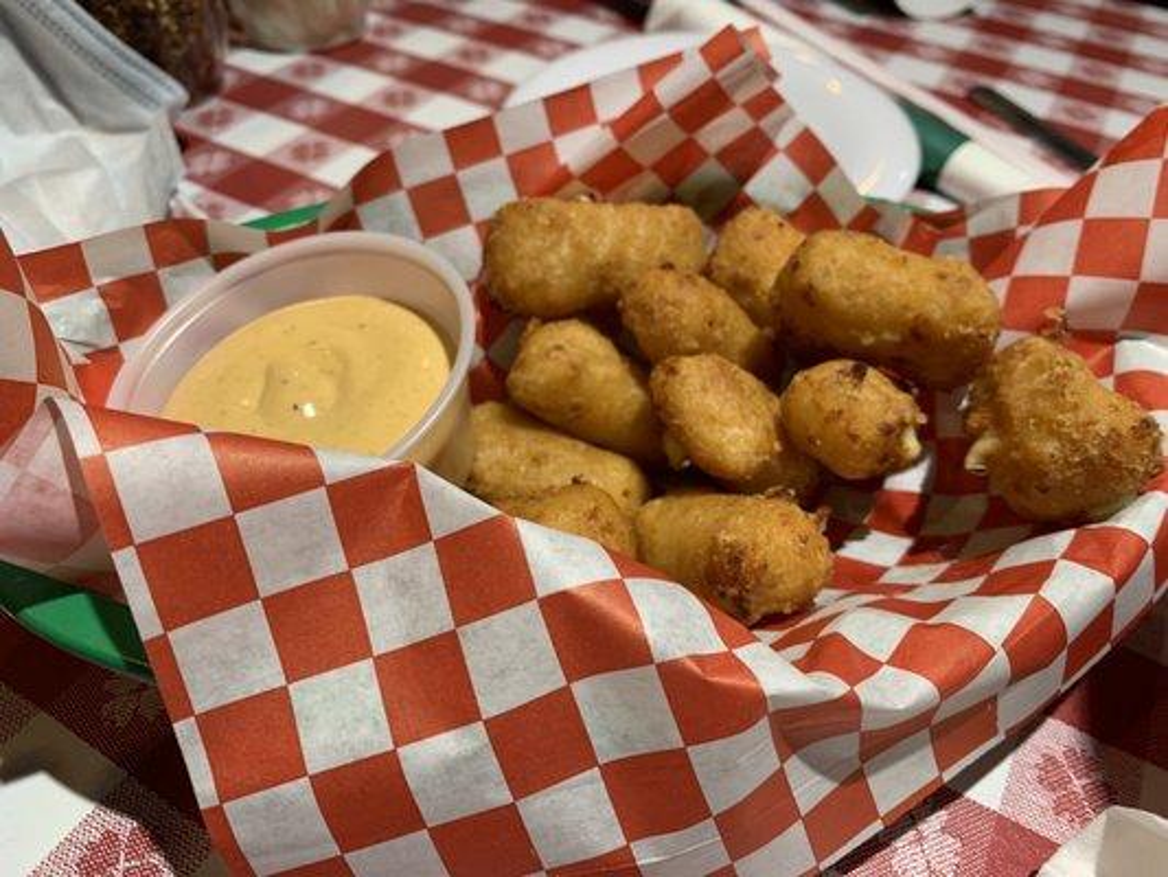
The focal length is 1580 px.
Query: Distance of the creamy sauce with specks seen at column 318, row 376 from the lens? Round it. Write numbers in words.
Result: thirty-three centimetres
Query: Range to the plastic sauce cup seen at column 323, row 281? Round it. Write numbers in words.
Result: thirty-five centimetres
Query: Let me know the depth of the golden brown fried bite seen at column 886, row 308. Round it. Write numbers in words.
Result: thirty-two centimetres
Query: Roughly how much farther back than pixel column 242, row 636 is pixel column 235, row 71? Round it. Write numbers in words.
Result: twenty-four centimetres
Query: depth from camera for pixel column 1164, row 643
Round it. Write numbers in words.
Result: thirty-one centimetres
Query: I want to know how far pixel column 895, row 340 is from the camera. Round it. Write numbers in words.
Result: thirty-two centimetres
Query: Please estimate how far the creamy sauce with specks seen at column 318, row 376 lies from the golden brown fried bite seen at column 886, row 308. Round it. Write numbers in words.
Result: twelve centimetres
